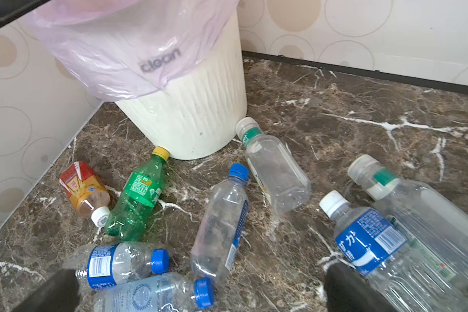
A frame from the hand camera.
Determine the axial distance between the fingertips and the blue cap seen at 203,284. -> 15.0 centimeters.
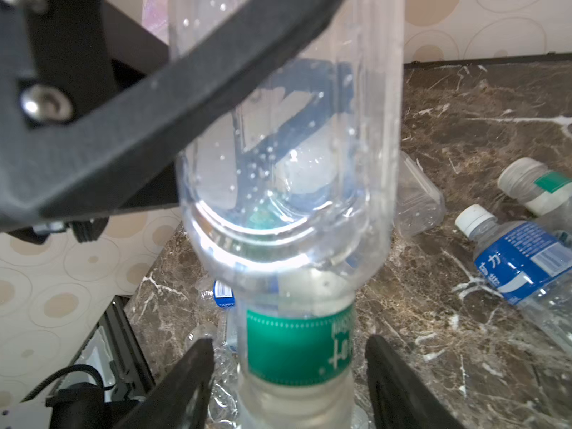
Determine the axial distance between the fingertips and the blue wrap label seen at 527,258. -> 10.3 centimeters.
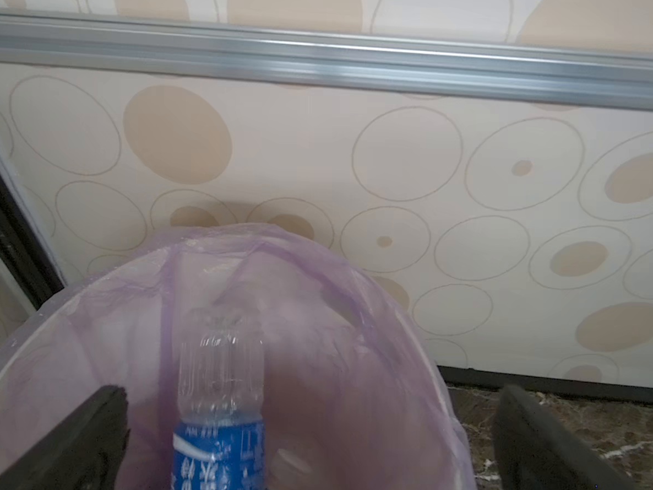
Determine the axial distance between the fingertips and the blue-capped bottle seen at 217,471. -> 8.2 centimeters.
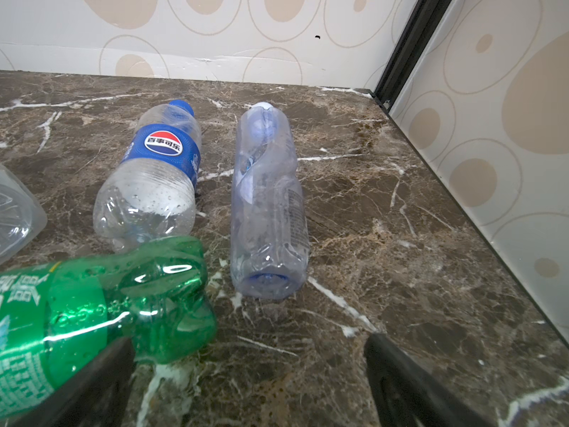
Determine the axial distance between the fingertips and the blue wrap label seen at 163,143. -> 11.4 centimeters.
